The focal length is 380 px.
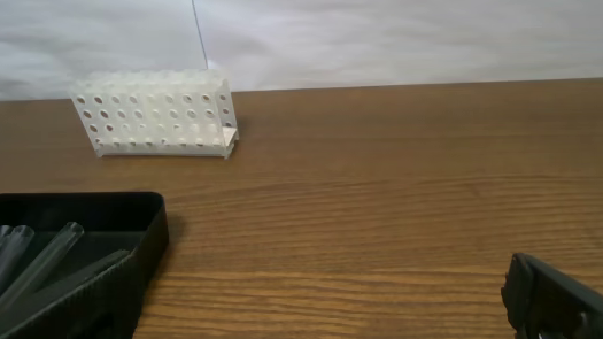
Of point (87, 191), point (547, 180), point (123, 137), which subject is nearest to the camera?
point (547, 180)

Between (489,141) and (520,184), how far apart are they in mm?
86

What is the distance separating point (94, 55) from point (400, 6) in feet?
1.610

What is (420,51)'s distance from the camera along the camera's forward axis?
0.578 meters

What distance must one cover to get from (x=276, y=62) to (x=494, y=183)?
376 millimetres

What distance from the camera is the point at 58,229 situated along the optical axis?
0.380 metres

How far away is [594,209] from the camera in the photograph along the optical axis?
34.5cm

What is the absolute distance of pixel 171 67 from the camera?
0.623 metres

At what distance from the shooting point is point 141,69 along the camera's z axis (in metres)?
0.630

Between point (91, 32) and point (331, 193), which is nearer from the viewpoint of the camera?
point (331, 193)

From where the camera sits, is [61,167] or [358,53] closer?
[61,167]

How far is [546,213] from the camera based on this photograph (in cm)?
34.8

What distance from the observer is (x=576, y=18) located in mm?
532

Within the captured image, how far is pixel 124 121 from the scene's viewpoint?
47.5cm

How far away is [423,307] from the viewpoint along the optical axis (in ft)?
0.922

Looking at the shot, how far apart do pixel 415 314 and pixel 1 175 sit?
516 mm

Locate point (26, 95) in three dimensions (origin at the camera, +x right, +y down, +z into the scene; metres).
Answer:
(-0.478, -0.129, 0.676)

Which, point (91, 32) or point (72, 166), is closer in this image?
point (72, 166)

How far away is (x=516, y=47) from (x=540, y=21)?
48mm

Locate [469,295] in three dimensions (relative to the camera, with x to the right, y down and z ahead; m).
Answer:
(0.129, 0.097, 0.284)

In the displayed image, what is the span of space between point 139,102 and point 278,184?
19.7 centimetres

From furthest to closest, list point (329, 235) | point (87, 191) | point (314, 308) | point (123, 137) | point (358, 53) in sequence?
point (358, 53), point (123, 137), point (87, 191), point (329, 235), point (314, 308)

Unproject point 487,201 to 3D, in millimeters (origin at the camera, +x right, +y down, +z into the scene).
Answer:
(188, 32, 369)
